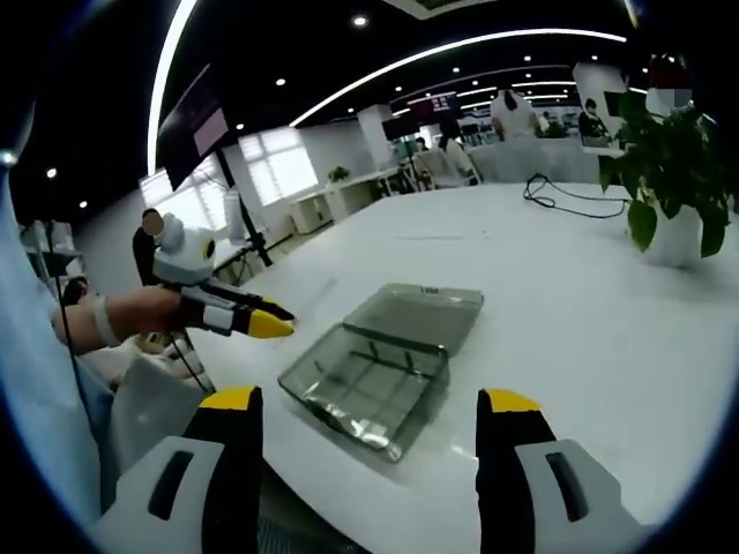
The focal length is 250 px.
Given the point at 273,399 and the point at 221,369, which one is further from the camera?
the point at 221,369

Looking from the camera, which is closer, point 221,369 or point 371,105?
point 221,369

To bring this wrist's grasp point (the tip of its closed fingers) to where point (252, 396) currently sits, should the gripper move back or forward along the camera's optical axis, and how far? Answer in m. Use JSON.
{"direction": "back", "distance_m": 0.034}

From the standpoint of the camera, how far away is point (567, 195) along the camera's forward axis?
57.9cm

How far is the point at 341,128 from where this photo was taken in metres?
5.46

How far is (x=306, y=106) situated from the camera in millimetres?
4166

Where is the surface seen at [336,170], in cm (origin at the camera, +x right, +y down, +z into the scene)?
(-61.0, -202.0, 405.0)

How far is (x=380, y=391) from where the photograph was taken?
0.25 meters

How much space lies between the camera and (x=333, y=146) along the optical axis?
5.37m

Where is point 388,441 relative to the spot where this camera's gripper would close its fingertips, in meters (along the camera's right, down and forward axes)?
(0.009, 0.057, 0.029)

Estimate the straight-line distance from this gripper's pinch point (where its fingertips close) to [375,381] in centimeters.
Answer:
15.4

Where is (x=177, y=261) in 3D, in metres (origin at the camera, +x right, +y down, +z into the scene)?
(-0.203, -0.022, 0.197)

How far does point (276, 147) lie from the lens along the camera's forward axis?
4.52m

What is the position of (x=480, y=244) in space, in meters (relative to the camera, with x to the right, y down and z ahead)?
(0.237, -0.082, 0.483)

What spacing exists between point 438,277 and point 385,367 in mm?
208

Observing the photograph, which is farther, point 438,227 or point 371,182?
point 371,182

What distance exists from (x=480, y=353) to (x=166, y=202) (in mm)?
5133

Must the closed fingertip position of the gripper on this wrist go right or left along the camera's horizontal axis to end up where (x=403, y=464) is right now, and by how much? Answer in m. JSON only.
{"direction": "right", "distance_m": 0.025}

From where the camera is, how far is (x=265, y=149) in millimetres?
4367

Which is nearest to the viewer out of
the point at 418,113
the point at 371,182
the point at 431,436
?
the point at 431,436

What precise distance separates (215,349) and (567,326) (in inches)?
25.26

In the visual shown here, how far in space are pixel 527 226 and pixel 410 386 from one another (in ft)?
1.56

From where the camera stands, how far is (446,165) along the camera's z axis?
182.5cm

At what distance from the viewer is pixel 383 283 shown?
47.2cm

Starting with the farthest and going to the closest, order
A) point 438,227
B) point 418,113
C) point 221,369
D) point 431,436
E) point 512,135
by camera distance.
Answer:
1. point 418,113
2. point 512,135
3. point 438,227
4. point 221,369
5. point 431,436

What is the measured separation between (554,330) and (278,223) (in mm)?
5173

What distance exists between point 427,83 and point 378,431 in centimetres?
589.3
